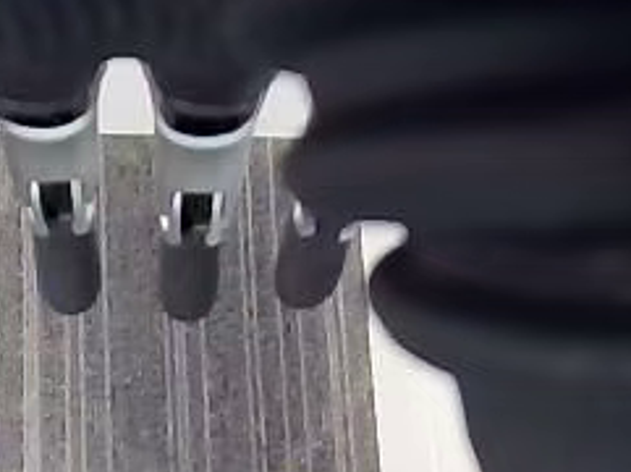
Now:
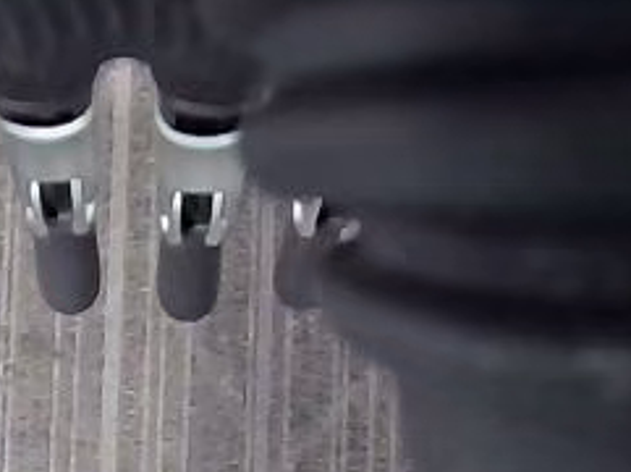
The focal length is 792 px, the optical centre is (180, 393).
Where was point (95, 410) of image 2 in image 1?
out of view
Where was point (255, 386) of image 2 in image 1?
out of view
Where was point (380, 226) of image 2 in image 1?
on the gripper
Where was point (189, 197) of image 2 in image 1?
on the gripper
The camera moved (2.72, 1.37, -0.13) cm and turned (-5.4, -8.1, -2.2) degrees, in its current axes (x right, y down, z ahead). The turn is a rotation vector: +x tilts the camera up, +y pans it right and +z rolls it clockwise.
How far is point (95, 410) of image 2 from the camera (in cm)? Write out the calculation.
Same point in image 1: out of view, so can't triangulate
Estimated depth ≈ 61.8 cm
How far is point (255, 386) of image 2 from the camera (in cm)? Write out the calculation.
Same point in image 1: out of view, so can't triangulate
Estimated depth ≈ 61.7 cm
